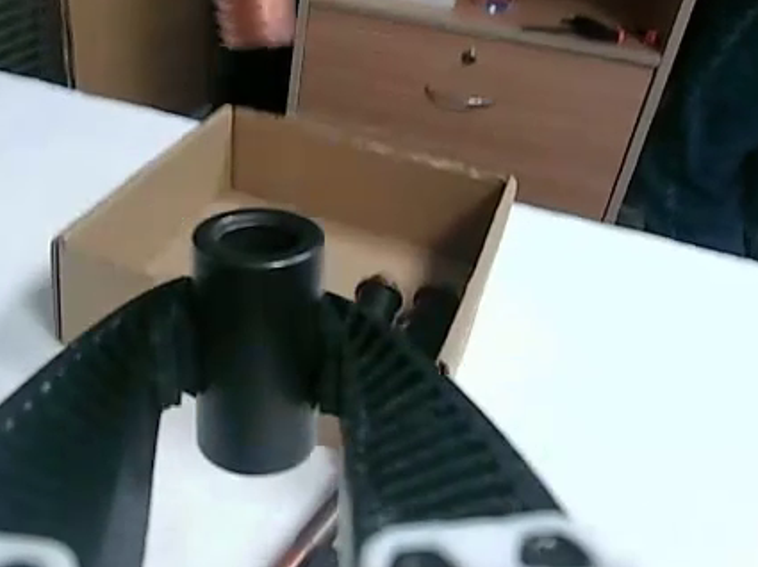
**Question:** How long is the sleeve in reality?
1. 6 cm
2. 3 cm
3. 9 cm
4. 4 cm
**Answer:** 4.

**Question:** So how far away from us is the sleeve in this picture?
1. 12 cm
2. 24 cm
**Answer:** 1.

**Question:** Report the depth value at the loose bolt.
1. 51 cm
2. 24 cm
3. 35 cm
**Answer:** 2.

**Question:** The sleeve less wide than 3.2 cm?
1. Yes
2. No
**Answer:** 1.

